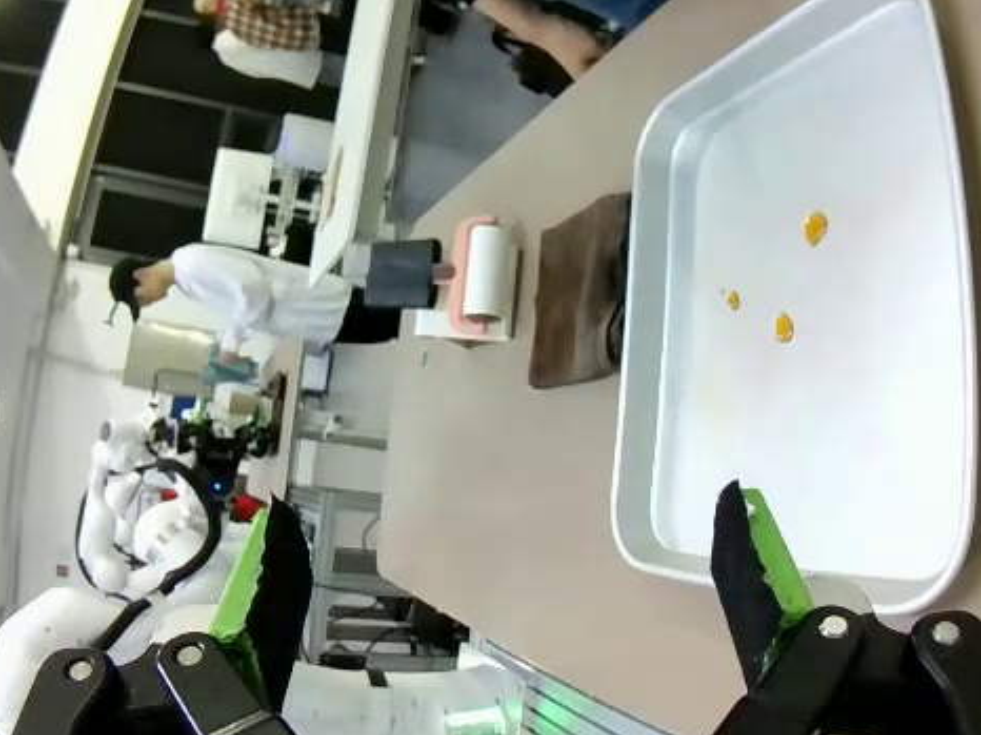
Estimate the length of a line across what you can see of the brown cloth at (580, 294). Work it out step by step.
Physical span ~ 16.5 cm
Edge pixels: (573, 385), (588, 206)
Span in pixels = sqrt((588 - 573)**2 + (385 - 206)**2) = 180 px
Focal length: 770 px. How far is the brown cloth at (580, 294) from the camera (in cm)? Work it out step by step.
Distance = focal length * physical span / span in pixels = 770 * 16.5 / 180 = 70.6 cm
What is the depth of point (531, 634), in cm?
67.5
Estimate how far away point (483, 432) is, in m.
0.88
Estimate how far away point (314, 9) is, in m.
4.91
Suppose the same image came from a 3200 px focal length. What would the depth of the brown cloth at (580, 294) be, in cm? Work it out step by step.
Distance = focal length * physical span / span in pixels = 3200 * 16.5 / 180 = 293.3 cm
